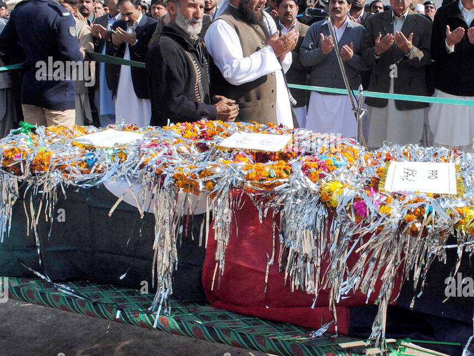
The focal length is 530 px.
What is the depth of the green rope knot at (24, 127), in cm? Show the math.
Edges: (12, 130), (35, 130)
True span: about 12.3 cm
Span in pixels = 35 - 12 = 23 px
Distance from the camera = focal length * true span / span in pixels = 530 * 12.3 / 23 = 283.4 cm
